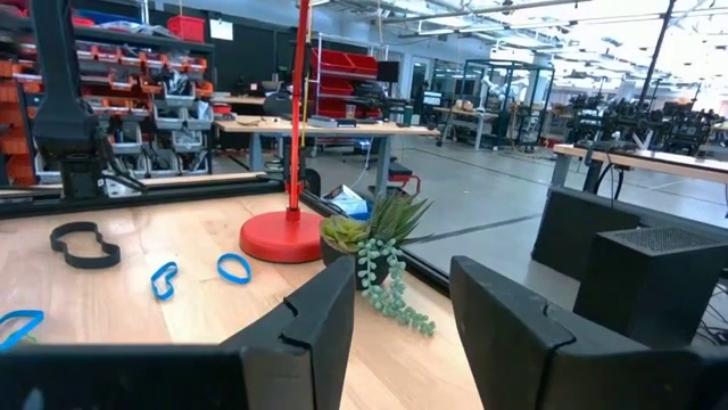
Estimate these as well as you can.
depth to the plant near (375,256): 423 millimeters
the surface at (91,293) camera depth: 401 millimeters
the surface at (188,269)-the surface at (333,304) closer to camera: The surface at (333,304)
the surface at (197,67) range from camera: 2082 millimeters
